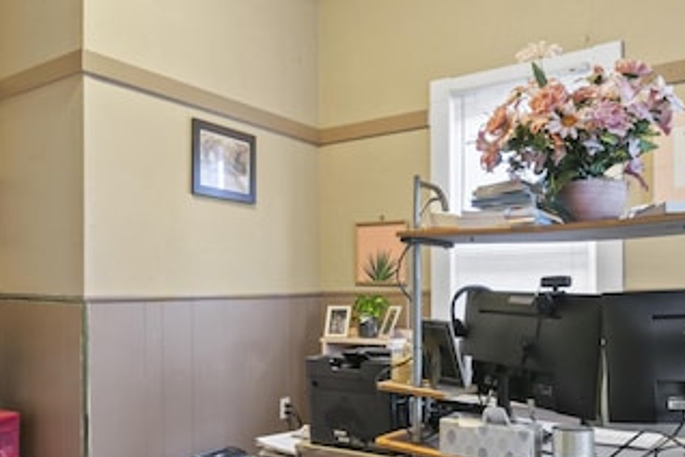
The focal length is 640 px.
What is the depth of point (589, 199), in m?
1.764
